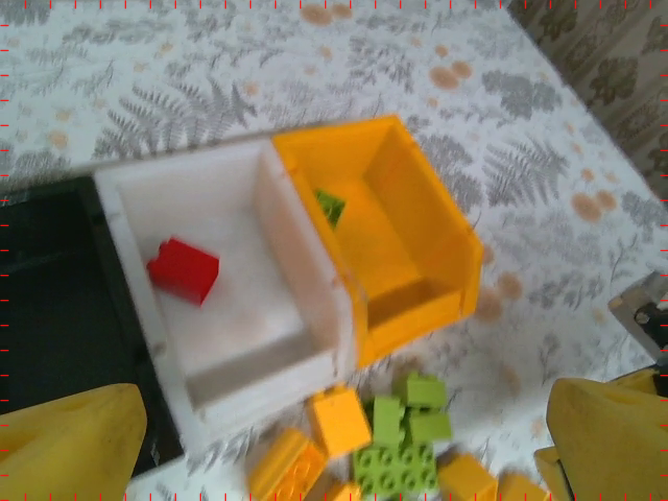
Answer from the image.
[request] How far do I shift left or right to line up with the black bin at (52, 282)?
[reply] 8.2 inches to the left
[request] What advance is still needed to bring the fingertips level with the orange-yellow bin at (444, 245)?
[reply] Roughly 9.4 inches
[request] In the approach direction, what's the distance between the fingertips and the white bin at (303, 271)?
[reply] Roughly 7.5 inches
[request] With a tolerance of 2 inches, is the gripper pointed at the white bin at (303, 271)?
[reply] No
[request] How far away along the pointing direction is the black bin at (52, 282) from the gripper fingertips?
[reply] Roughly 7.1 inches
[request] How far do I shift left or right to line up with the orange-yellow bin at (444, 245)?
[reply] 3.4 inches to the right
